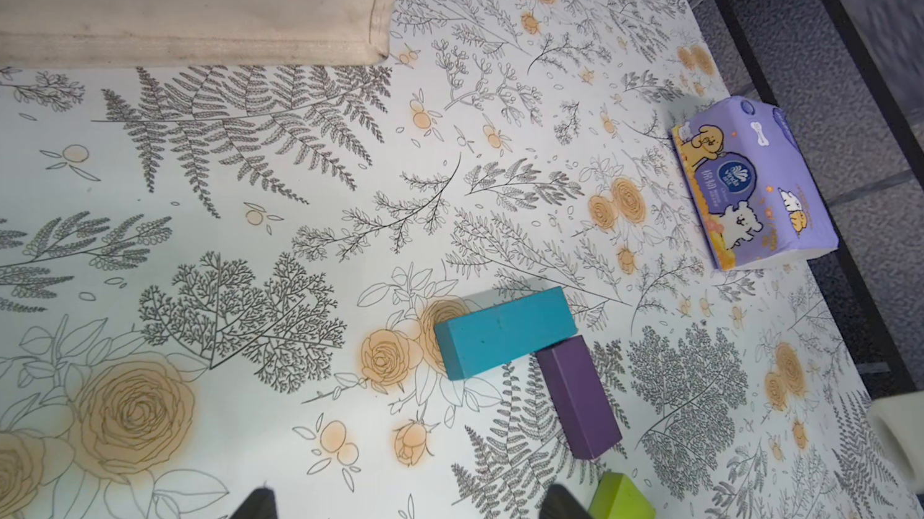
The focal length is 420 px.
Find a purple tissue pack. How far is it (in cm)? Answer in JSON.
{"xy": [756, 196], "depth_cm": 34.3}
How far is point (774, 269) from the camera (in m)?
0.422
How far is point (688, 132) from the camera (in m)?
0.386
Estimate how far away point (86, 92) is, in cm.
18.1
